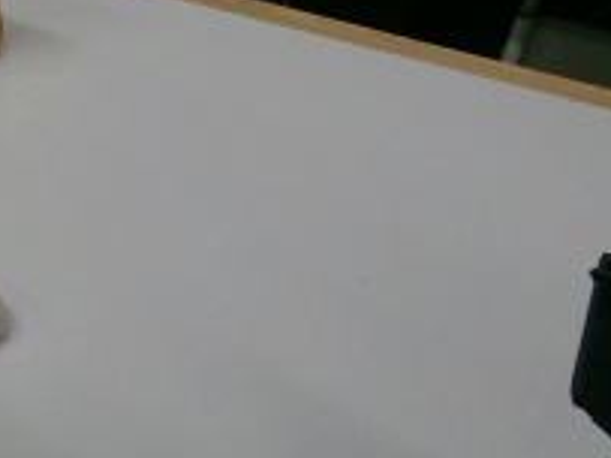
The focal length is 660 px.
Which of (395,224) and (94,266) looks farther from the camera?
(395,224)

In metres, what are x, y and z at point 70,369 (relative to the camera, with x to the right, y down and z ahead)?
(-0.071, 0.042, 0.188)

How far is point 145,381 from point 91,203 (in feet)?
0.315

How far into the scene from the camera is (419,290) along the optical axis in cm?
24.4

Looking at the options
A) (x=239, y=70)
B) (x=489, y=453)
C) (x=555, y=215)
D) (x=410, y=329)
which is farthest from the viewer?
(x=239, y=70)

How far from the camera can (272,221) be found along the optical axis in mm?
265

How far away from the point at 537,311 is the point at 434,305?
0.036m

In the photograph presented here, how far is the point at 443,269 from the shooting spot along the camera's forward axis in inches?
10.08

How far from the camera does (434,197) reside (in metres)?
0.298

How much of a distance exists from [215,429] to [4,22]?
331 millimetres

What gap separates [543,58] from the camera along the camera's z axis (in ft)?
5.309

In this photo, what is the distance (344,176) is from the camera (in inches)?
11.89

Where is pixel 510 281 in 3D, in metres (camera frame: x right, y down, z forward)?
(0.074, 0.020, 0.256)

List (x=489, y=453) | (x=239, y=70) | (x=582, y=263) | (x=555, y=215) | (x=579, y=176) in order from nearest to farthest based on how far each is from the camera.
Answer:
(x=489, y=453), (x=582, y=263), (x=555, y=215), (x=579, y=176), (x=239, y=70)

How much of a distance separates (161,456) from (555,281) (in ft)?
0.534

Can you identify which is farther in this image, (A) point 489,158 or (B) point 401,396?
(A) point 489,158

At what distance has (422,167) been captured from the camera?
0.318 meters

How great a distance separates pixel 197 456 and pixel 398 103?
0.824 ft

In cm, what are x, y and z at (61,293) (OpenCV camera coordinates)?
(-8.3, 2.2, 21.3)

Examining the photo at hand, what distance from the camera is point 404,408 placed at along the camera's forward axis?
199 millimetres

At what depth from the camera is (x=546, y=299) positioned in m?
0.250

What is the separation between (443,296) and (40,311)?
141mm

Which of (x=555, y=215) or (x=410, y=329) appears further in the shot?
(x=555, y=215)
